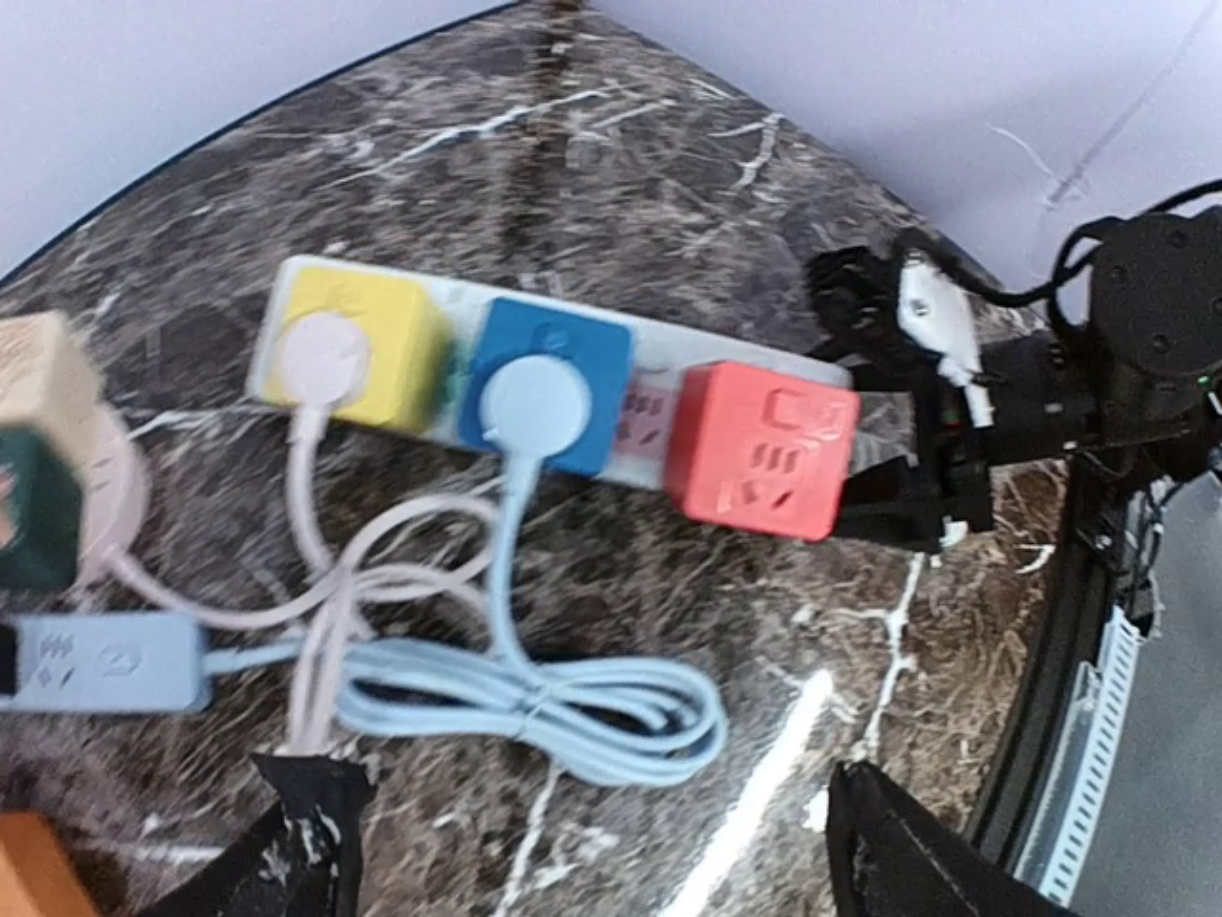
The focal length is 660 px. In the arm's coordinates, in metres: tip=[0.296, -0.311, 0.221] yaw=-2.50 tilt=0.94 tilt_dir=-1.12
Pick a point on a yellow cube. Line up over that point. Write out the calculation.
Yellow cube: pixel (365, 344)
Where the gripper would land: (493, 792)
Gap right in the image ≈ -0.066 m
Gap up in the image ≈ 0.153 m
Image right, in the arm's axes = (cos(yaw), sin(yaw)) = (cos(-2.50), sin(-2.50)) = (-0.801, -0.598)
Image up, in the arm's axes = (-sin(yaw), cos(yaw)) = (0.598, -0.801)
Move = gap right · image right + gap up · image up = -0.066 · (-0.801, -0.598) + 0.153 · (0.598, -0.801) = (0.144, -0.083) m
New position = tip + move = (0.296, -0.311) + (0.144, -0.083) = (0.440, -0.394) m
Length of the move = √(0.144² + (-0.083)²) = 0.166 m
Lined up before moving (within 0.02 m)? 0.166 ≥ 0.02, so no
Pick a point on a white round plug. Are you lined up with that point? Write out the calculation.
White round plug: pixel (321, 352)
Where the gripper would land: (493, 792)
Gap right in the image ≈ -0.083 m
Gap up in the image ≈ 0.149 m
Image right, in the arm's axes = (cos(yaw), sin(yaw)) = (cos(-2.50), sin(-2.50)) = (-0.801, -0.598)
Image up, in the arm's axes = (-sin(yaw), cos(yaw)) = (0.598, -0.801)
Move = gap right · image right + gap up · image up = -0.083 · (-0.801, -0.598) + 0.149 · (0.598, -0.801) = (0.156, -0.070) m
New position = tip + move = (0.296, -0.311) + (0.156, -0.070) = (0.452, -0.381) m
Length of the move = √(0.156² + (-0.070)²) = 0.171 m
Lined up (within 0.02 m)? 0.171 ≥ 0.02, so no
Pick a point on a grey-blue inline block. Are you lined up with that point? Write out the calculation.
Grey-blue inline block: pixel (96, 660)
Where the gripper would land: (493, 792)
Gap right in the image ≈ -0.188 m
Gap up in the image ≈ 0.034 m
Image right, in the arm's axes = (cos(yaw), sin(yaw)) = (cos(-2.50), sin(-2.50)) = (-0.801, -0.598)
Image up, in the arm's axes = (-sin(yaw), cos(yaw)) = (0.598, -0.801)
Move = gap right · image right + gap up · image up = -0.188 · (-0.801, -0.598) + 0.034 · (0.598, -0.801) = (0.171, 0.085) m
New position = tip + move = (0.296, -0.311) + (0.171, 0.085) = (0.467, -0.226) m
Length of the move = √(0.171² + 0.085²) = 0.191 m
Lined up (within 0.02 m)? 0.191 ≥ 0.02, so no
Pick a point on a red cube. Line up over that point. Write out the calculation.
Red cube: pixel (764, 449)
Where the gripper would land: (493, 792)
Gap right in the image ≈ 0.081 m
Gap up in the image ≈ 0.118 m
Image right, in the arm's axes = (cos(yaw), sin(yaw)) = (cos(-2.50), sin(-2.50)) = (-0.801, -0.598)
Image up, in the arm's axes = (-sin(yaw), cos(yaw)) = (0.598, -0.801)
Move = gap right · image right + gap up · image up = 0.081 · (-0.801, -0.598) + 0.118 · (0.598, -0.801) = (0.006, -0.143) m
New position = tip + move = (0.296, -0.311) + (0.006, -0.143) = (0.302, -0.454) m
Length of the move = √(0.006² + (-0.143)²) = 0.143 m
Lined up before moving (within 0.02 m)? 0.143 ≥ 0.02, so no
